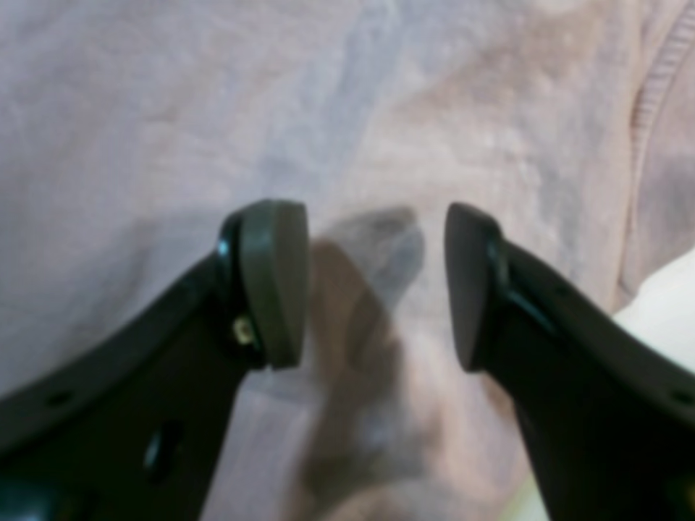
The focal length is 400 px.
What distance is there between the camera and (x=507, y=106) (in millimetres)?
133

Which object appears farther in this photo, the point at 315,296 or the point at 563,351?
the point at 315,296

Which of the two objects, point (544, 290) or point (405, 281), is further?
point (405, 281)

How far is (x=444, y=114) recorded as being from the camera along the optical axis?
5.31 inches

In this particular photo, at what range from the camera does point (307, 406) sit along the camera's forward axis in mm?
139

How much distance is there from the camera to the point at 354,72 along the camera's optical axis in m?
0.138

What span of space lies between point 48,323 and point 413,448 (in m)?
0.135

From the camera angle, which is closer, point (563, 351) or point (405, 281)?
point (563, 351)

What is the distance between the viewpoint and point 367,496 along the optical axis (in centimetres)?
13.7

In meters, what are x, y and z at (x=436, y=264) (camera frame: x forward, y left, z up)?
(0.136, -0.031, -0.001)

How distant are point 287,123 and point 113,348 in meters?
0.097

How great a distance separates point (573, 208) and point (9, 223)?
0.196 metres

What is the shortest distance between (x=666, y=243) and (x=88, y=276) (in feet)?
0.666

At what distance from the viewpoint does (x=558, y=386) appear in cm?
6.7

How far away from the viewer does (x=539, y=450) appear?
0.076 m

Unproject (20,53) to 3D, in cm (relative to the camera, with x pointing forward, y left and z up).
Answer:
(14.7, 11.5, 7.3)

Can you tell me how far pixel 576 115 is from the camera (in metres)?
0.131

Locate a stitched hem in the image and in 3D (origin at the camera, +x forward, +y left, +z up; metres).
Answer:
(664, 73), at (0.131, -0.112, 0.066)
